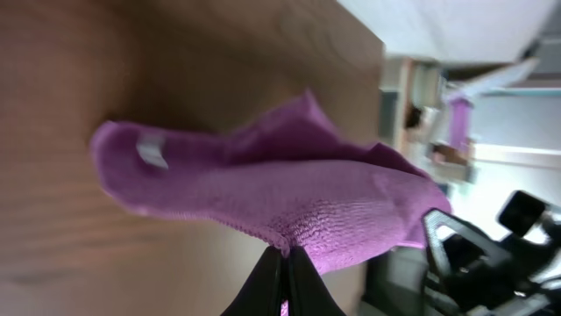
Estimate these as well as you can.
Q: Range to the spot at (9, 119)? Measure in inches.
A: 7.3 inches
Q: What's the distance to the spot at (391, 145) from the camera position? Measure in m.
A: 1.153 metres
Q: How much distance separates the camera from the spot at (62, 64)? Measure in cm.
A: 20.4 centimetres
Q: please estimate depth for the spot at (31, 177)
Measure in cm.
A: 19.7 centimetres
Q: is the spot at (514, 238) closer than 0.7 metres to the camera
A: Yep
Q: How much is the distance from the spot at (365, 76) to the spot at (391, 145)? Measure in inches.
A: 19.6 inches
